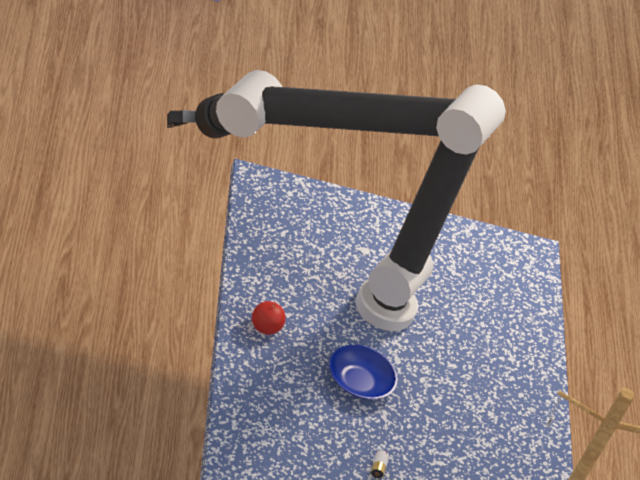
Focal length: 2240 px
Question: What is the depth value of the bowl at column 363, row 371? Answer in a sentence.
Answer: The z-distance from the camera to the bowl at column 363, row 371 is 4.37 metres.

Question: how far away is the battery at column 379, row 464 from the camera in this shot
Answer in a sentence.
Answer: The battery at column 379, row 464 lies at roughly 4.18 metres from the camera.

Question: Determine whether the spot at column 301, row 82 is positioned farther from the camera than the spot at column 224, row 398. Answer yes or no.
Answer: Yes.

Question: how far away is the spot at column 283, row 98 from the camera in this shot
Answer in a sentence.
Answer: The distance from the camera to the spot at column 283, row 98 comes out to 4.24 metres.

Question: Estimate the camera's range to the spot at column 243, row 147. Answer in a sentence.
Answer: The spot at column 243, row 147 sits 5.72 metres from the camera.

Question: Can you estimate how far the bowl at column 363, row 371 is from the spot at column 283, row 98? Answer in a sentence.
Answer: The spot at column 283, row 98 and the bowl at column 363, row 371 are 0.56 metres apart.

